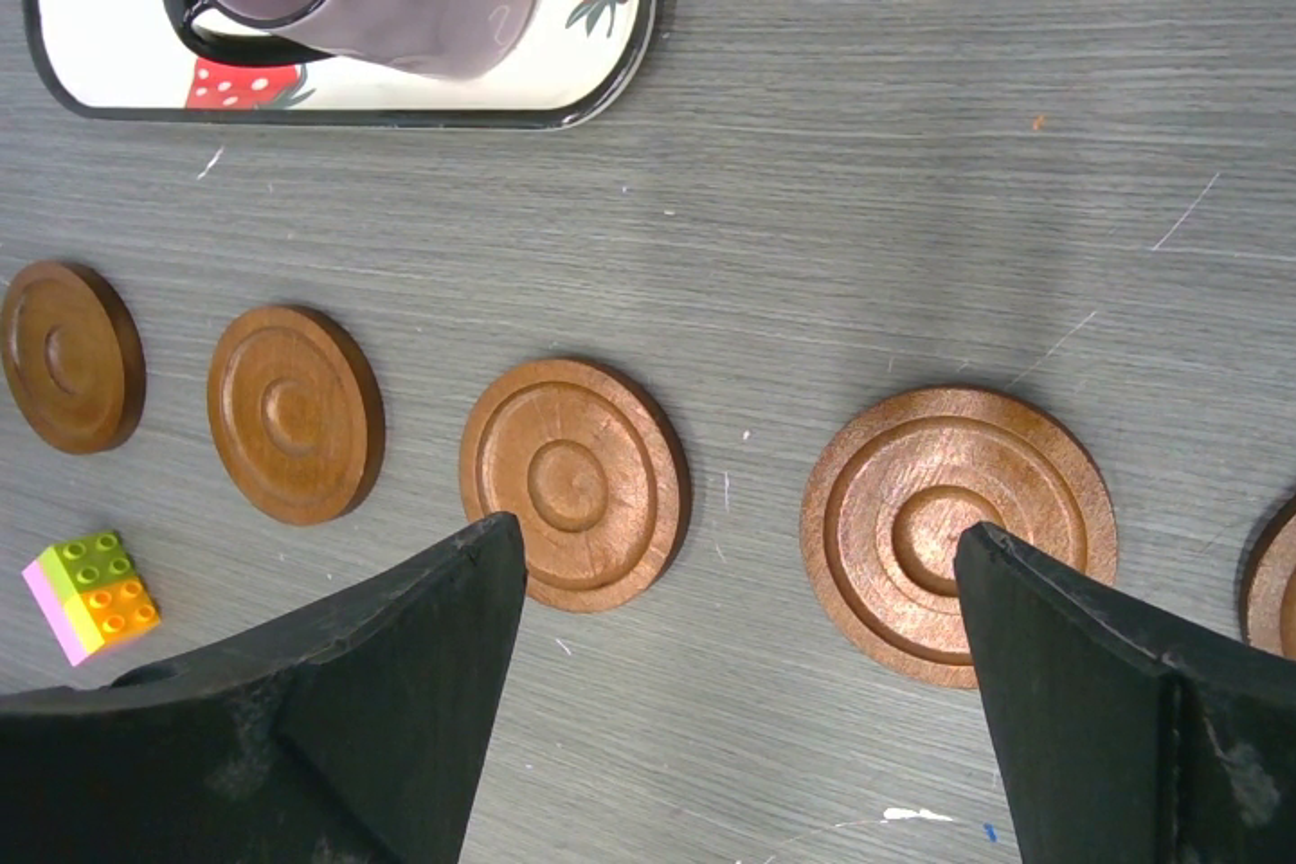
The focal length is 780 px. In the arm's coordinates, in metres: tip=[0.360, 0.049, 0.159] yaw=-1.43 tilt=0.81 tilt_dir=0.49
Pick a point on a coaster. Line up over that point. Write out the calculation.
Coaster: at (951, 459)
Going straight down, the gripper lands at: (877, 447)
Gap right in the image ≈ 0.026 m
Gap up in the image ≈ -0.003 m
Image right, in the arm's axes = (cos(yaw), sin(yaw)) = (cos(-1.43), sin(-1.43)) = (0.140, -0.990)
Image up, in the arm's axes = (-sin(yaw), cos(yaw)) = (0.990, 0.140)
Move = gap right × image right + gap up × image up = 0.026 × (0.140, -0.990) + (-0.003) × (0.990, 0.140) = (0.001, -0.026) m
Target = tip + move = (0.360, 0.049) + (0.001, -0.026) = (0.361, 0.023) m
Length of the move = √(0.001² + (-0.026)²) = 0.026 m
Lined up before moving (within 0.02 m)? 0.026 ≥ 0.02, so no
